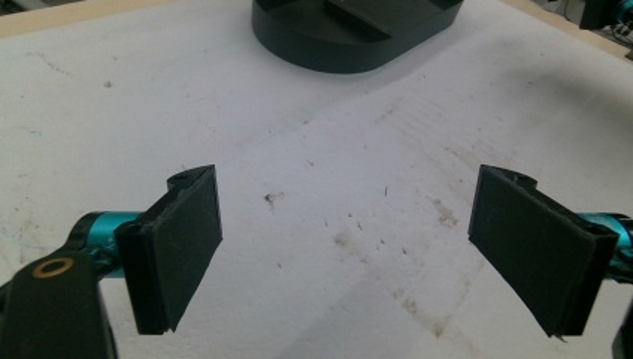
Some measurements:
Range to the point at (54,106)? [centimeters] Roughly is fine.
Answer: 22
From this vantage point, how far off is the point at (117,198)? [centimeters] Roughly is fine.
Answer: 18
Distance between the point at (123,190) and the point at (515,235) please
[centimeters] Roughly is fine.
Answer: 19
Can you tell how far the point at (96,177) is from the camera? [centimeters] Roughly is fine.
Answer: 19
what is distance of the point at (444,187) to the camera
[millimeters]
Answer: 229
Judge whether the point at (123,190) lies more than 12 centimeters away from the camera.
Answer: yes
